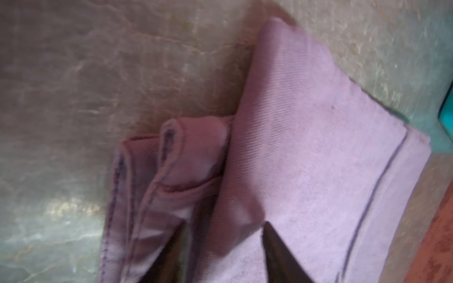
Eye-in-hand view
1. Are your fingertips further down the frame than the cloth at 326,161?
Yes.
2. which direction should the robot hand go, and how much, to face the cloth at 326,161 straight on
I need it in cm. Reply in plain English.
The planar move that aligns the end effector with the cloth at 326,161 is 7.4 cm to the right and 2.3 cm up.
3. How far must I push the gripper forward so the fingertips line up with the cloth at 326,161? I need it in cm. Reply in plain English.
Along where the gripper points, the separation between its tips and the cloth at 326,161 is 3.4 cm.
